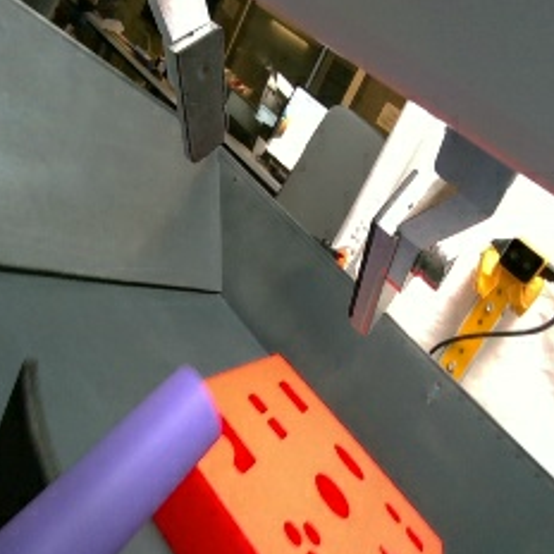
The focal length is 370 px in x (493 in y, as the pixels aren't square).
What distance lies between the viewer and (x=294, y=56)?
16.818ft

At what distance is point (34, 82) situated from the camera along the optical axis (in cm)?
36.7

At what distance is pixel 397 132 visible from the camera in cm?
61.6

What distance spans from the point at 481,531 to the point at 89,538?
48.4cm

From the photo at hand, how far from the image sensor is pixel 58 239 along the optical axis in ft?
1.205

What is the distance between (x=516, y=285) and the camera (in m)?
0.521

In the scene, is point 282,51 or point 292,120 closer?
point 292,120

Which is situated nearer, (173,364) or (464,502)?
(173,364)

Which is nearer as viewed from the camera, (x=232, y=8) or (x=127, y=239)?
(x=127, y=239)

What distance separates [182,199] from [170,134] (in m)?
0.074

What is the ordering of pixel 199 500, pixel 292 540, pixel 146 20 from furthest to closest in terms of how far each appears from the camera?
1. pixel 146 20
2. pixel 292 540
3. pixel 199 500

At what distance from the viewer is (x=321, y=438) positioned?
0.376 m

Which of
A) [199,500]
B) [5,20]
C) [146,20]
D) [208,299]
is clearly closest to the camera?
[199,500]

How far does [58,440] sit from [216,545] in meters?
0.120

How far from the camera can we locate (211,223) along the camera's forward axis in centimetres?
62.6

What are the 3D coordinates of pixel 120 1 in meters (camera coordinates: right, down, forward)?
(-1.347, -1.783, 3.155)

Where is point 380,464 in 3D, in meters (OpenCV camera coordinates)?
(0.140, 0.191, 0.506)

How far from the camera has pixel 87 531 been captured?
0.416ft

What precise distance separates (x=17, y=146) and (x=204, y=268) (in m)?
0.291

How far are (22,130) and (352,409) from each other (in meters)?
0.468

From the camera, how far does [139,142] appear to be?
49.3cm

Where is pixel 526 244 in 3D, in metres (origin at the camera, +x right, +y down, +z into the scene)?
(0.325, -0.031, 0.497)

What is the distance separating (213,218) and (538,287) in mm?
487
